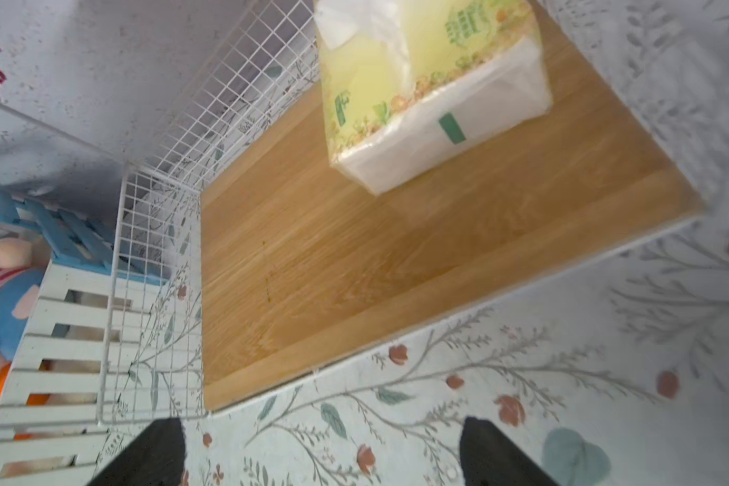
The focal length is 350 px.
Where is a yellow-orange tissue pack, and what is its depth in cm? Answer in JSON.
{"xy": [425, 19], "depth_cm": 15.0}
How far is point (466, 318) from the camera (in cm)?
17.4
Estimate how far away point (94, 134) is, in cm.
43.3
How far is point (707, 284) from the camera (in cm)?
12.4
